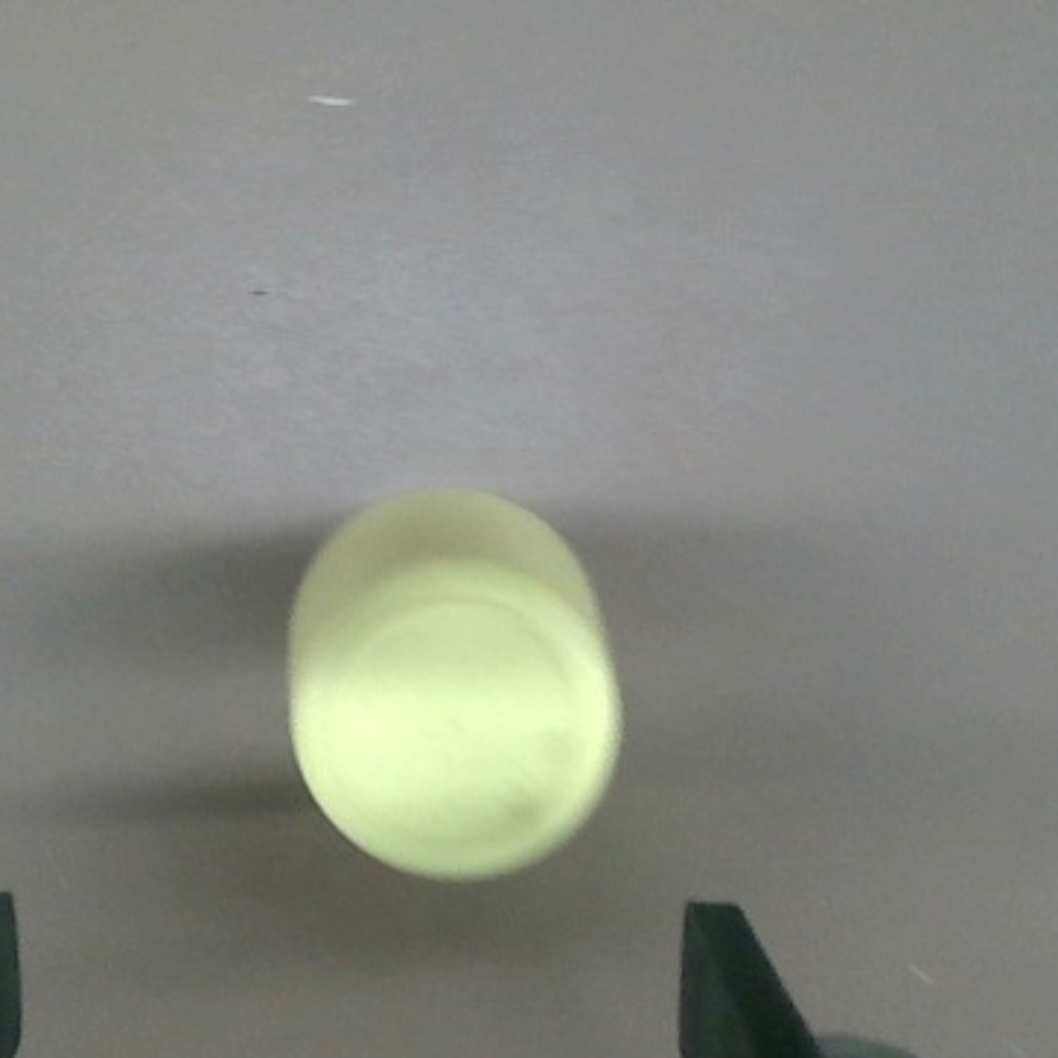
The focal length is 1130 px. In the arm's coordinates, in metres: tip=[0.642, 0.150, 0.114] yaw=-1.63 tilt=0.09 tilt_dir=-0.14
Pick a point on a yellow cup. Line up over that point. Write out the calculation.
Yellow cup: pixel (459, 715)
Where the gripper would land: (371, 850)
Offset right in the image ≈ 0.016 m
Offset up in the image ≈ 0.025 m
Image right, in the arm's axes = (cos(yaw), sin(yaw)) = (cos(-1.63), sin(-1.63)) = (-0.059, -0.998)
Image up, in the arm's axes = (-sin(yaw), cos(yaw)) = (0.998, -0.059)
Move = offset right × image right + offset up × image up = 0.016 × (-0.059, -0.998) + 0.025 × (0.998, -0.059) = (0.024, -0.017) m
Target = tip + move = (0.642, 0.150) + (0.024, -0.017) = (0.666, 0.133) m
Distance to move = √(0.024² + (-0.017)²) = 0.029 m
Already lined up (within 0.02 m)? 0.029 ≥ 0.02, so no
